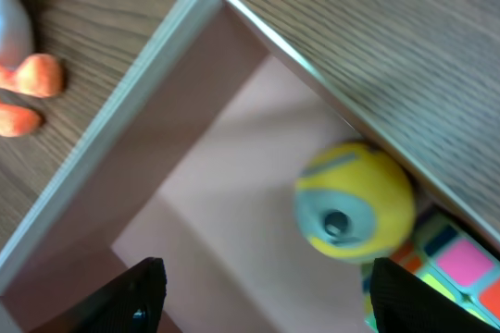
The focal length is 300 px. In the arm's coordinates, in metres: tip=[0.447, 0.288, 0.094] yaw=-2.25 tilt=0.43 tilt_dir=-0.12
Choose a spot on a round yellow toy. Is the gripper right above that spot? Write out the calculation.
Round yellow toy: pixel (355, 213)
Where the gripper would land: (301, 210)
Gap right in the picture ≈ 0.030 m
Gap up in the picture ≈ 0.014 m
Picture right, in the arm's axes = (cos(yaw), sin(yaw)) = (cos(-2.25), sin(-2.25)) = (-0.628, -0.778)
Picture up, in the arm's axes = (-sin(yaw), cos(yaw)) = (0.778, -0.628)
Move = gap right × picture right + gap up × picture up = 0.030 × (-0.628, -0.778) + 0.014 × (0.778, -0.628) = (-0.008, -0.032) m
New position = tip + move = (0.447, 0.288) + (-0.008, -0.032) = (0.439, 0.256) m
Distance to move = √((-0.008)² + (-0.032)²) = 0.033 m
Lined up (within 0.02 m)? 0.033 ≥ 0.02, so no
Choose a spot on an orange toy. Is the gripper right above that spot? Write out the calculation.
Orange toy: pixel (11, 120)
Where the gripper would land: (301, 210)
Gap right in the picture ≈ -0.211 m
Gap up in the picture ≈ 0.059 m
Picture right, in the arm's axes = (cos(yaw), sin(yaw)) = (cos(-2.25), sin(-2.25)) = (-0.628, -0.778)
Picture up, in the arm's axes = (-sin(yaw), cos(yaw)) = (0.778, -0.628)
Move = gap right × picture right + gap up × picture up = -0.211 × (-0.628, -0.778) + 0.059 × (0.778, -0.628) = (0.178, 0.127) m
New position = tip + move = (0.447, 0.288) + (0.178, 0.127) = (0.625, 0.415) m
Distance to move = √(0.178² + 0.127²) = 0.219 m
Lined up (within 0.02 m)? 0.219 ≥ 0.02, so no
